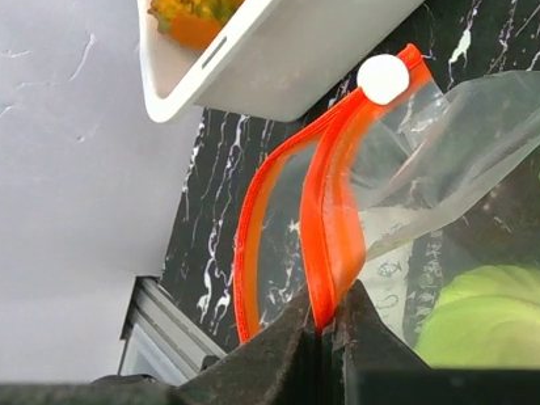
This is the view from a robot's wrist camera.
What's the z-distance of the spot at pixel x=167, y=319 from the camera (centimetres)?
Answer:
75.0
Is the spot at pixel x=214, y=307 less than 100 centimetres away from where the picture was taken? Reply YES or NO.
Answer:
YES
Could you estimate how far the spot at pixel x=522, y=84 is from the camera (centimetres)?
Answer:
36.1
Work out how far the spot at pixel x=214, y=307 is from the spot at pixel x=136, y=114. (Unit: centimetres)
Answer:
26.5
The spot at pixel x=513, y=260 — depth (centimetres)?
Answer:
27.4
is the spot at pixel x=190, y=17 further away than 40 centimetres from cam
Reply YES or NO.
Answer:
YES
